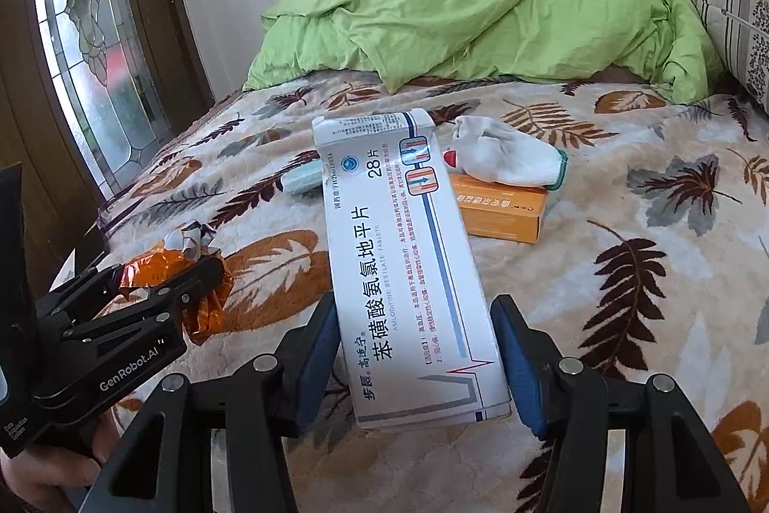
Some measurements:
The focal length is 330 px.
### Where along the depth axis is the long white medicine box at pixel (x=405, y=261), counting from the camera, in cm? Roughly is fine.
Around 11 cm.

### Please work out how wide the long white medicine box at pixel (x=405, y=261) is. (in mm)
50 mm wide.

